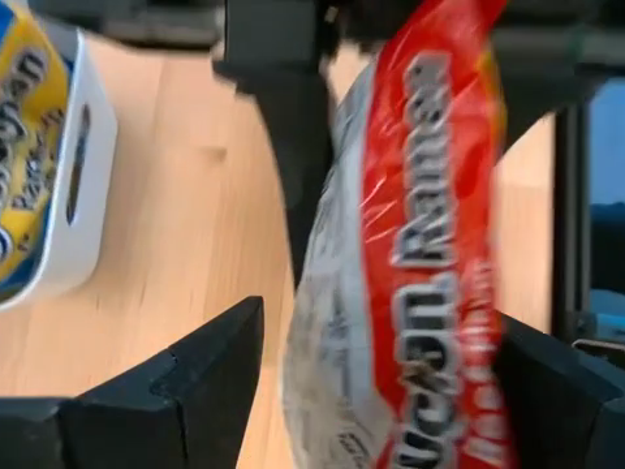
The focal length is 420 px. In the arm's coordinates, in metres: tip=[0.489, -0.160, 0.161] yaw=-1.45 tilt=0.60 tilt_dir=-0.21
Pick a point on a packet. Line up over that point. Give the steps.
Packet: at (430, 235)
Spot straight below the gripper: (356, 312)
Error right in the image ≈ 0.002 m
Error up in the image ≈ 0.012 m
Image right, in the arm's axes = (cos(yaw), sin(yaw)) = (cos(-1.45), sin(-1.45)) = (0.121, -0.993)
Image up, in the arm's axes = (-sin(yaw), cos(yaw)) = (0.993, 0.121)
Move = error right * image right + error up * image up = 0.002 * (0.121, -0.993) + 0.012 * (0.993, 0.121) = (0.012, -0.001) m
Goal = tip + move = (0.489, -0.160) + (0.012, -0.001) = (0.501, -0.161) m
Length of the move = sqrt(0.012^2 + (-0.001)^2) = 0.012 m
Lined up before moving (within 0.02 m)? 0.012 < 0.02, so yes
